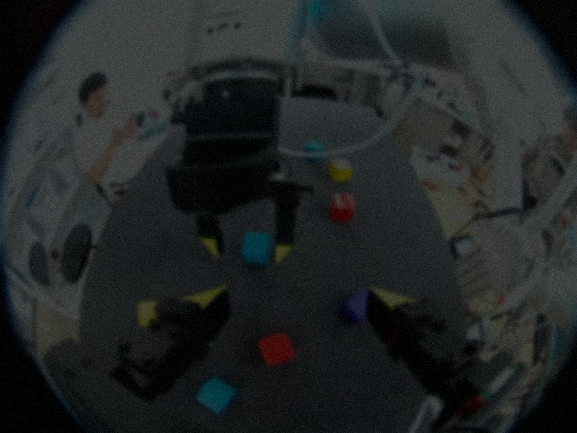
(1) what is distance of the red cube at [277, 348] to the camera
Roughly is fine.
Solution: ~157 millimetres
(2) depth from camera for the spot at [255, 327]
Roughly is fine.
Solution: ~193 millimetres
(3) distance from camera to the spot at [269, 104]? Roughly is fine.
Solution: ~106 millimetres
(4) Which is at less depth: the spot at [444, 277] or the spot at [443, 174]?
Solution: The spot at [444, 277]
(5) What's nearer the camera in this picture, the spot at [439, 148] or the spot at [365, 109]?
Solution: The spot at [365, 109]
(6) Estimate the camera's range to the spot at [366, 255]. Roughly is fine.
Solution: ~258 millimetres
